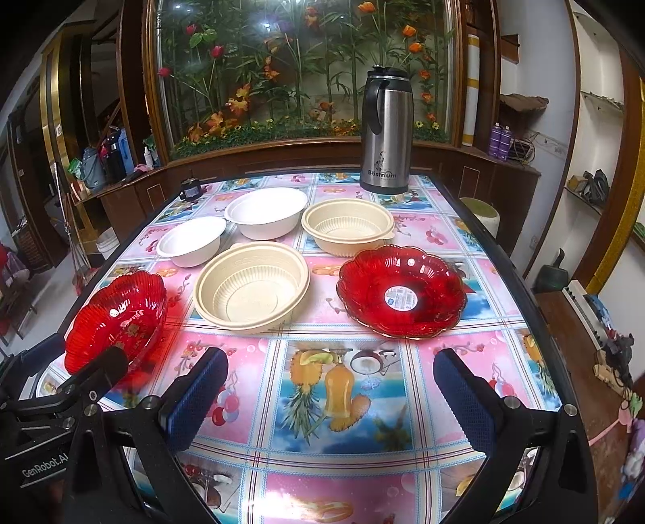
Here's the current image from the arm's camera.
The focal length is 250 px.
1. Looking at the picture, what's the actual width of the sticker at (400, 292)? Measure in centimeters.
about 4.4 centimeters
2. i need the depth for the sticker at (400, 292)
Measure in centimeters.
about 32.1 centimeters
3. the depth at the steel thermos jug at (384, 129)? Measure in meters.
about 0.458 meters
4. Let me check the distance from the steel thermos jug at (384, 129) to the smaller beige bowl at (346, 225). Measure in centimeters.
about 24.3 centimeters
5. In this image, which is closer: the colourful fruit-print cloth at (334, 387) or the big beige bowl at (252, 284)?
the colourful fruit-print cloth
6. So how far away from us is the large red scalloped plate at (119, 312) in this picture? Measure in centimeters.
about 28.2 centimeters
